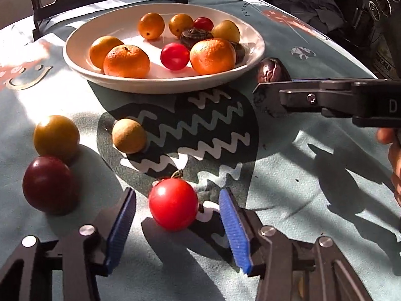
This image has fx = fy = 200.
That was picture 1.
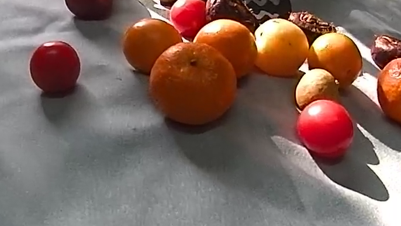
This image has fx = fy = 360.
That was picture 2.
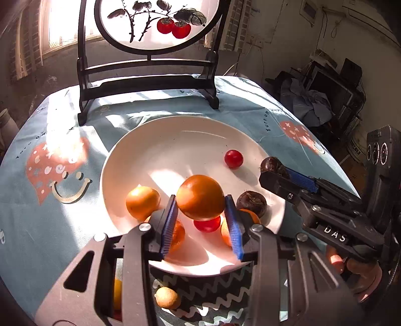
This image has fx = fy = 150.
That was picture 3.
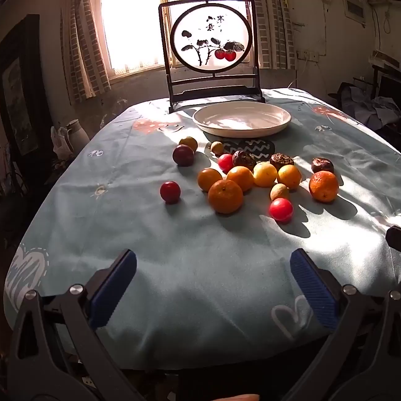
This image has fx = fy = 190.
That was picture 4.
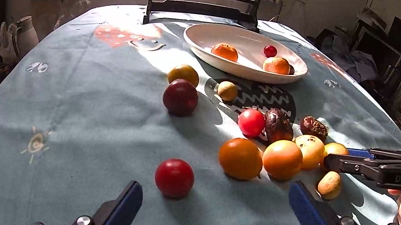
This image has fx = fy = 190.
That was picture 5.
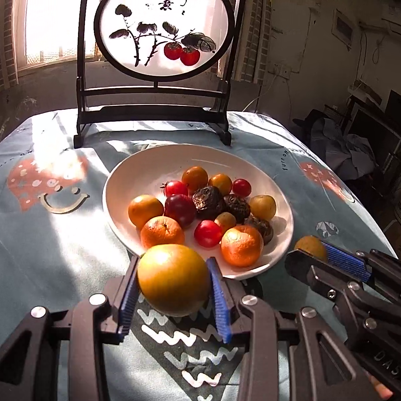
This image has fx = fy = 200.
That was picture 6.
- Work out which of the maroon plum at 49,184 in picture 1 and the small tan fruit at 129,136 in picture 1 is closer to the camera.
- the maroon plum
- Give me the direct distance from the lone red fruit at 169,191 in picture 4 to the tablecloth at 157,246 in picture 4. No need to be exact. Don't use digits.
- eighty-one millimetres
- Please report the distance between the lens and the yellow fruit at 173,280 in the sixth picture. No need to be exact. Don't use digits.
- ninety-two millimetres
